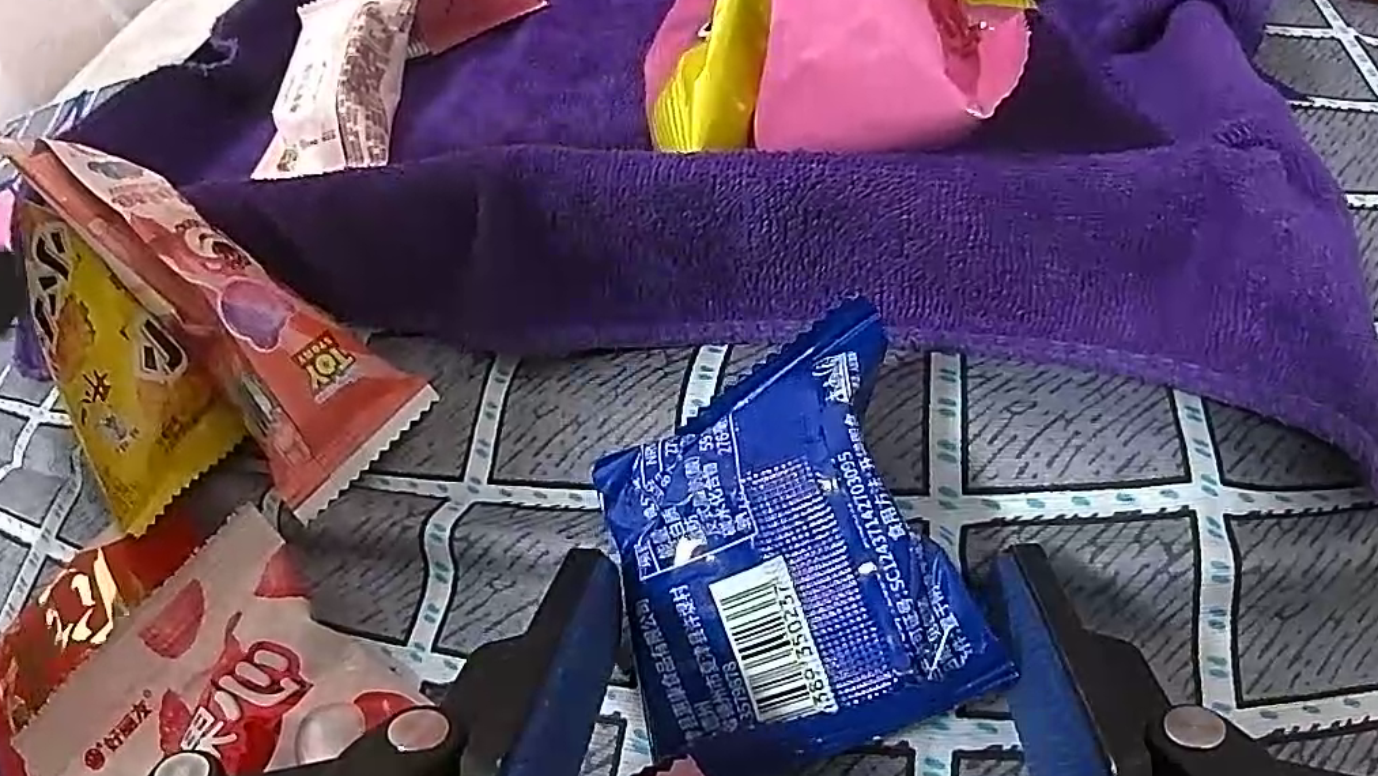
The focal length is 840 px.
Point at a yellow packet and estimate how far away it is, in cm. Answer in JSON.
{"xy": [157, 425], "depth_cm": 13.5}
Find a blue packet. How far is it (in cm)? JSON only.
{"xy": [799, 628], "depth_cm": 10.6}
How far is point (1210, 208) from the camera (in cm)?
12.0
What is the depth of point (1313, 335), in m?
0.114
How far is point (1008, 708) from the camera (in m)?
0.109
